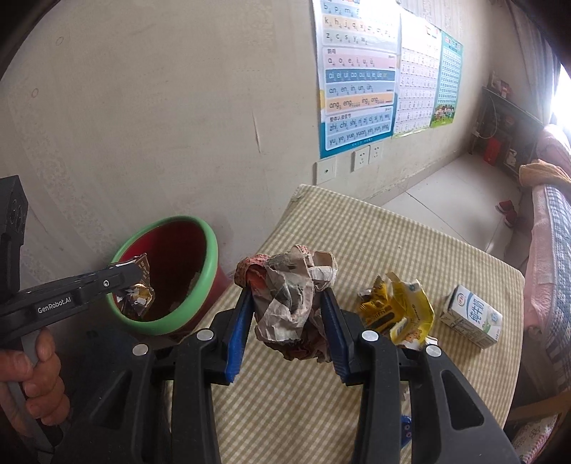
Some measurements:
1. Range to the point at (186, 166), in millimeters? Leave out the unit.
444
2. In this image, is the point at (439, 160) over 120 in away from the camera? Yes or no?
No.
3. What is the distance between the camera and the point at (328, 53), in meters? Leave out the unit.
0.407
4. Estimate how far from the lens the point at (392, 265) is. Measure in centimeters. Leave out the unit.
32.6
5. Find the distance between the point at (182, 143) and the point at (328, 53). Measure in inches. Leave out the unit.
17.0
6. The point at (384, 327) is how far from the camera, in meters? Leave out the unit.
0.229
